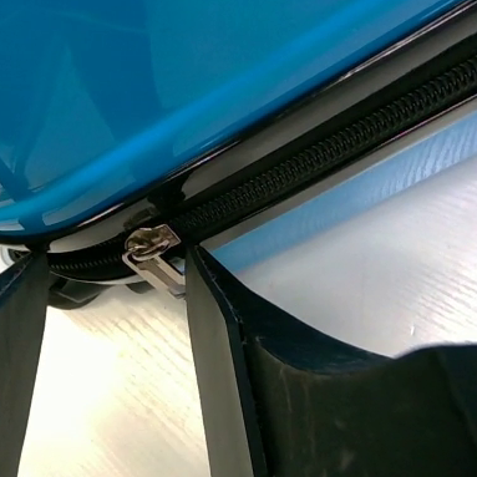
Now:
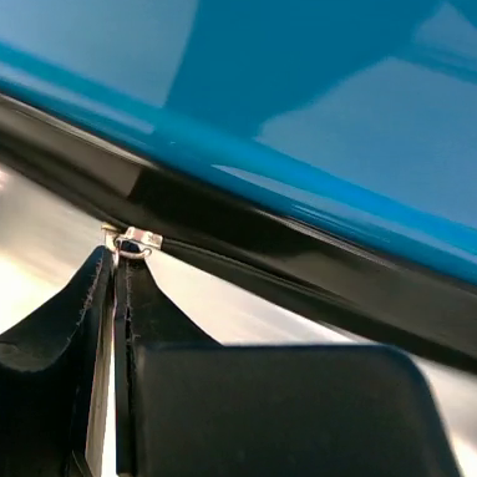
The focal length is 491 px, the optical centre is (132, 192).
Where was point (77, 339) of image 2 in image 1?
on the gripper
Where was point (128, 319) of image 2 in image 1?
on the gripper
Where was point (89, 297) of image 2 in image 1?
on the gripper
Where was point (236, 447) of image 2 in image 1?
on the gripper
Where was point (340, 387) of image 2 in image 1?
on the gripper
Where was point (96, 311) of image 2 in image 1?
on the gripper
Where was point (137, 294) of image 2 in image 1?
on the gripper
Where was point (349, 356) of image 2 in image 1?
on the gripper
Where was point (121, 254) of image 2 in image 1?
on the gripper
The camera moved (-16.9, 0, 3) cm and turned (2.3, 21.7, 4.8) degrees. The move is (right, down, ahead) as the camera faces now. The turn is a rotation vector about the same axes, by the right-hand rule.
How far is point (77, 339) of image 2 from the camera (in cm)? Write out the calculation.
Match in image 1: it moves with the camera, so can't triangulate
Depth ≈ 7.9 cm
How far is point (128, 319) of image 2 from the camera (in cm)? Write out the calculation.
Match in image 1: it moves with the camera, so can't triangulate
Depth ≈ 8.9 cm
